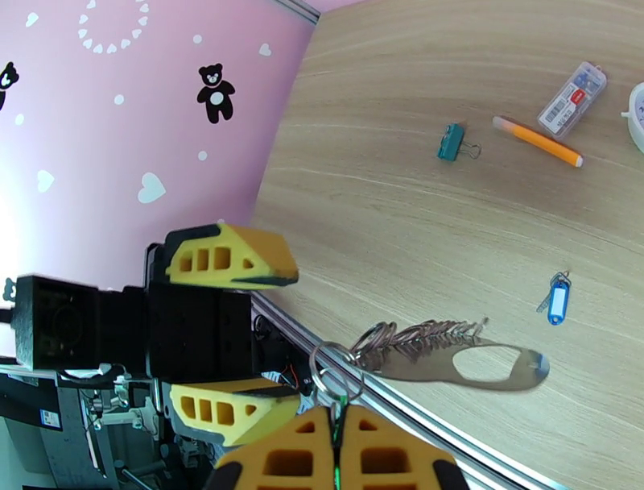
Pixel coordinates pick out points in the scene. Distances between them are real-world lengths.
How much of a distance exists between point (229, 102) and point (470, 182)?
60.6cm

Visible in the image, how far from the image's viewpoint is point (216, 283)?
140 mm

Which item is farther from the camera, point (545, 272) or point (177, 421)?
point (545, 272)

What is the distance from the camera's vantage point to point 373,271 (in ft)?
1.665

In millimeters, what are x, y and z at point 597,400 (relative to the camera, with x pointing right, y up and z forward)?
(294, -162, 252)

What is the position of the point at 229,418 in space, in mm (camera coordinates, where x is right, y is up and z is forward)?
(-45, -71, 129)

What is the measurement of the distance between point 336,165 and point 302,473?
0.569 metres

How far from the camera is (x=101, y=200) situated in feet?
1.976

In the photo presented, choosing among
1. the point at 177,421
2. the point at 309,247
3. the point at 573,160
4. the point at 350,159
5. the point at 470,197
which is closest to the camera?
the point at 177,421

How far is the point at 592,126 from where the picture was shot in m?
0.288

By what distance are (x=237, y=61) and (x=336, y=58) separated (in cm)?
25.6

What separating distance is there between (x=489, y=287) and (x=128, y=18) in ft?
2.883

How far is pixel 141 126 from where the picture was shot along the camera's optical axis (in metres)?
0.618

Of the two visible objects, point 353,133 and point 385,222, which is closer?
point 385,222

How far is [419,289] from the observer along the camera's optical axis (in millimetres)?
447

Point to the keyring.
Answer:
[419,335]

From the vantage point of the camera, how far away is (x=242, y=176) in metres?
0.817

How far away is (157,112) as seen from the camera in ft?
2.072
